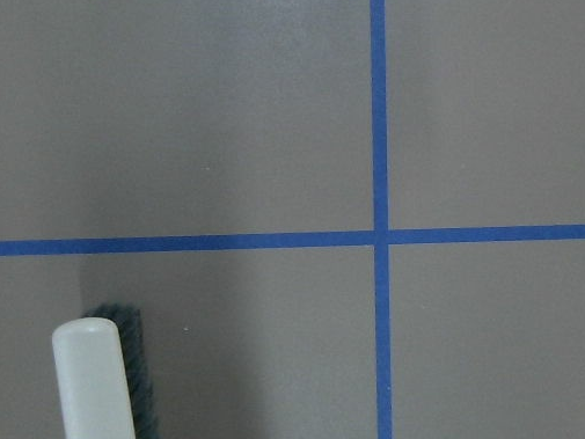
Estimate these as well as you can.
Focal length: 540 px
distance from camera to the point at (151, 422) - 36.0 centimeters
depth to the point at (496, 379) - 35.7 centimeters
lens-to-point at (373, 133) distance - 35.6 centimeters
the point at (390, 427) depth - 35.8 centimeters
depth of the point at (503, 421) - 35.7 centimeters
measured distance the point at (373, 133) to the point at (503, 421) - 21.3 centimeters
